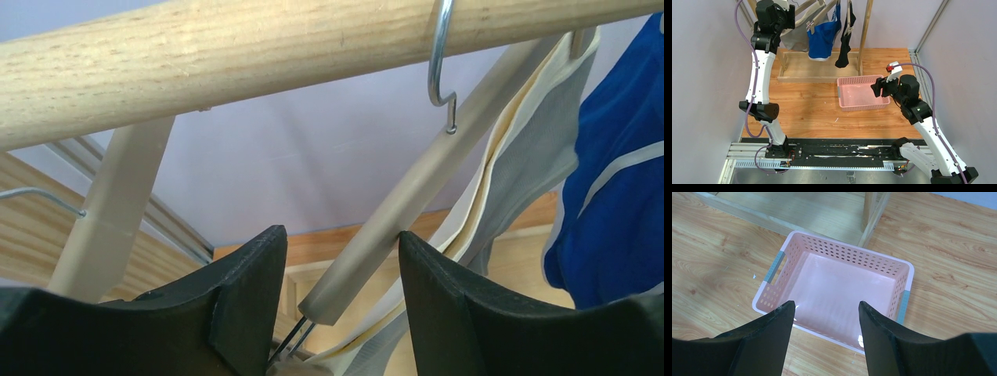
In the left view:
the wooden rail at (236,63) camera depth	8.1 cm.
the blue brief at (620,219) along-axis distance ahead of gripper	5.7 cm.
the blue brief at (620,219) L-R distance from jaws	19.8 cm right.
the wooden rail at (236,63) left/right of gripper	Left.
